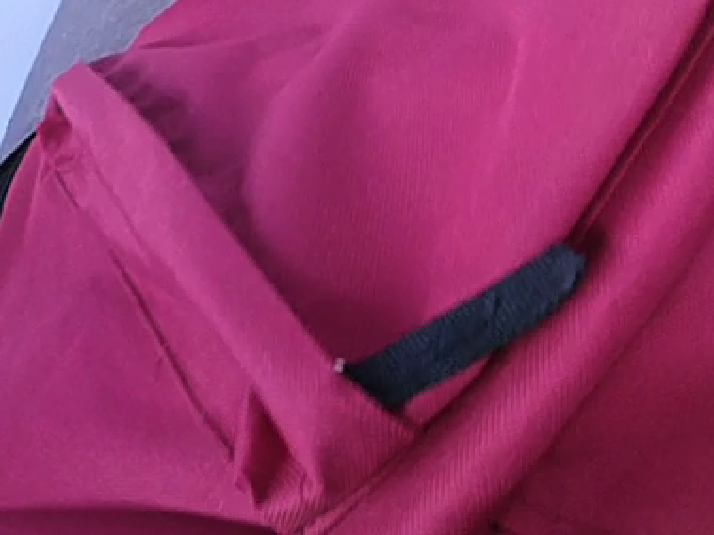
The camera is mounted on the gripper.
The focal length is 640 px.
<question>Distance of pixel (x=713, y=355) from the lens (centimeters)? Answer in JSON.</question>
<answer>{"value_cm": 12.0}</answer>
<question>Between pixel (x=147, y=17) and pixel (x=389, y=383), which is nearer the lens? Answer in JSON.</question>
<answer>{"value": "pixel (x=389, y=383)"}</answer>
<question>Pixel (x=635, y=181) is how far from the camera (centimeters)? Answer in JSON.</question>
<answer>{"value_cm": 11.8}</answer>
